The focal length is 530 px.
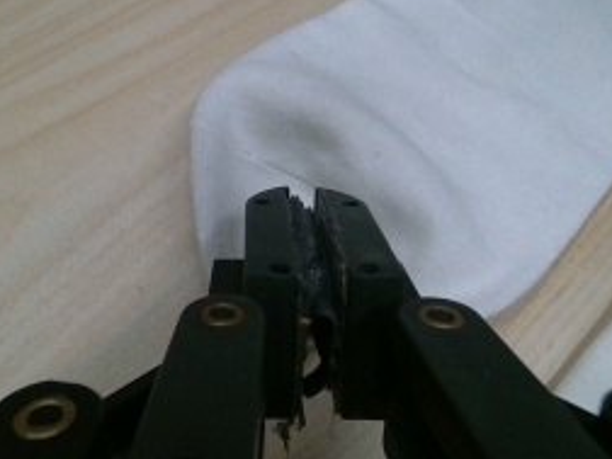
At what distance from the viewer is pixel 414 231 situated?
10.7cm

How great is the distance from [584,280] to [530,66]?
62mm

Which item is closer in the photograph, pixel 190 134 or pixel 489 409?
pixel 489 409

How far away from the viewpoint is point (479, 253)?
0.118 m

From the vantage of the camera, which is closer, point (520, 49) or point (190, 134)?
point (190, 134)

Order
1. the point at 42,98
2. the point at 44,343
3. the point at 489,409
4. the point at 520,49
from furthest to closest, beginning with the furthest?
the point at 520,49, the point at 42,98, the point at 44,343, the point at 489,409

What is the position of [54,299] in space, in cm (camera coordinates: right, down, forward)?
(-5.2, 1.5, 10.5)

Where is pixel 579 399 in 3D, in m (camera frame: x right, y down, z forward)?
(0.054, 0.034, 0.111)

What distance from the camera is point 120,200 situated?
0.381ft

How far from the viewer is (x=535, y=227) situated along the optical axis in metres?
0.130

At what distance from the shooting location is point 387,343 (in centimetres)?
7.2

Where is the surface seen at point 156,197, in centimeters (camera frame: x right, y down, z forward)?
(-3.4, -0.7, 11.8)

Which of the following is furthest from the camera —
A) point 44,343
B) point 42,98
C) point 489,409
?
point 42,98

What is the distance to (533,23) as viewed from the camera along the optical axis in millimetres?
158

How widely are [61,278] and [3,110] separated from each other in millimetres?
47

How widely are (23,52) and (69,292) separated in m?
0.067

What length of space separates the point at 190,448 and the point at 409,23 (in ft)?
0.443

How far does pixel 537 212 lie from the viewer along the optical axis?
132mm

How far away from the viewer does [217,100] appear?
109 mm

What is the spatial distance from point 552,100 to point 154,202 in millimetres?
109

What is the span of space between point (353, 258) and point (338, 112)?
1.80 inches

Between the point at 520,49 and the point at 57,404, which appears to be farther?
the point at 520,49

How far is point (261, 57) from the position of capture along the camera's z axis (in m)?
0.124
